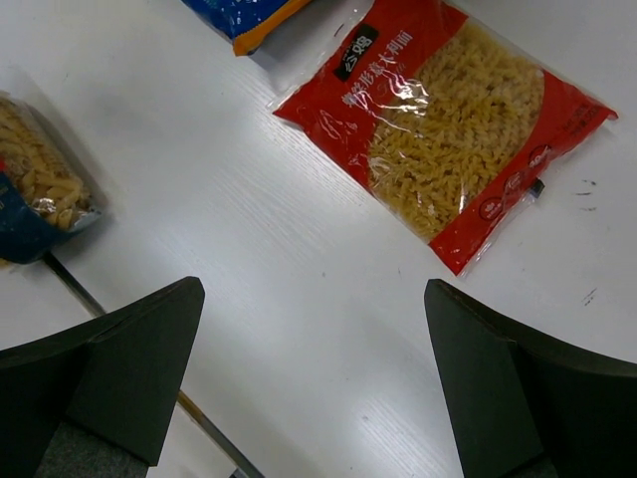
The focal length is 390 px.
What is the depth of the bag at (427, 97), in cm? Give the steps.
True size ≈ 19.9 cm
Edge pixels: (352, 31), (529, 187)
Size in pixels = sqrt((529 - 352)^2 + (187 - 31)^2) = 236 px
Depth = focal length * true size / size in pixels = 390 * 19.9 / 236 = 32.9 cm
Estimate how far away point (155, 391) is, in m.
0.111
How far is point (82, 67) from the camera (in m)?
0.439
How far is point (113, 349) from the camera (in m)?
0.089
